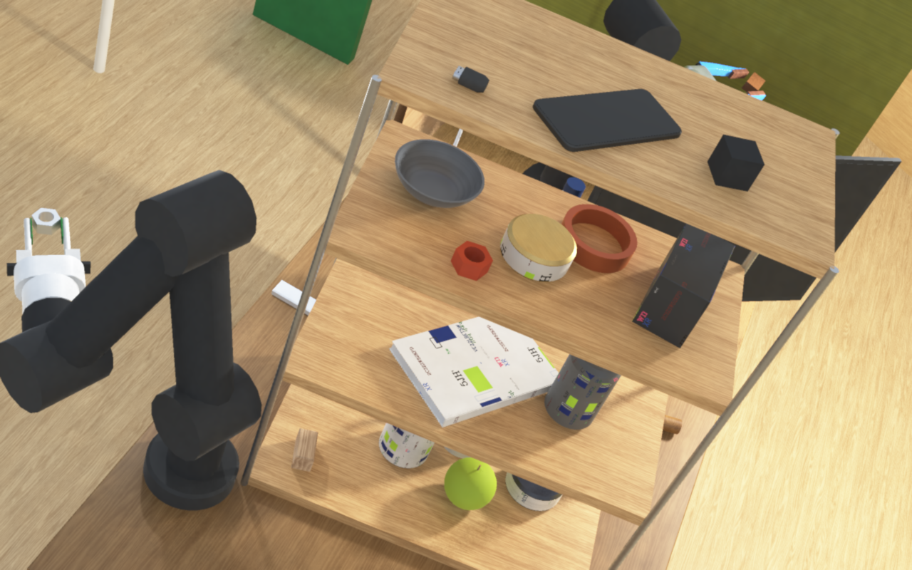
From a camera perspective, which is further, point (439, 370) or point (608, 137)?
point (439, 370)

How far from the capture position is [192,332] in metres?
1.450

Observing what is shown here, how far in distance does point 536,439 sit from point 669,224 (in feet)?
1.593

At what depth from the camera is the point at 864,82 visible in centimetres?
208.4

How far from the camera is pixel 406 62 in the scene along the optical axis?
1237mm

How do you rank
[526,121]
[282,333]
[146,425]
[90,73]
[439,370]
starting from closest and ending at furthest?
1. [526,121]
2. [439,370]
3. [282,333]
4. [146,425]
5. [90,73]

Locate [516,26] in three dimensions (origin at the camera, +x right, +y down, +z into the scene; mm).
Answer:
(67, -285, 1352)

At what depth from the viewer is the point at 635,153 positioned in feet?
4.104

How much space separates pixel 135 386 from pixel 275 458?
0.890m

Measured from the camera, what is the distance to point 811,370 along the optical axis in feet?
10.427

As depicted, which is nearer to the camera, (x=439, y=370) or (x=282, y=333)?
(x=439, y=370)

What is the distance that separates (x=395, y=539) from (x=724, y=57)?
1.048 meters

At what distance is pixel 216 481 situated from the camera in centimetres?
161.3

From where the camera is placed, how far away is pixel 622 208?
5.934ft

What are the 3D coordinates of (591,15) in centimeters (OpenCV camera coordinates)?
(24.2, -48.4, 220.4)

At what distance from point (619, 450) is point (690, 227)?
322 millimetres

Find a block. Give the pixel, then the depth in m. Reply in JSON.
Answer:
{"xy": [735, 162], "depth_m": 1.236}

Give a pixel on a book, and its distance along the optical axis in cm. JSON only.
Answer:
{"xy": [473, 368], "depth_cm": 158.3}

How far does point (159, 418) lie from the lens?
154.0 cm
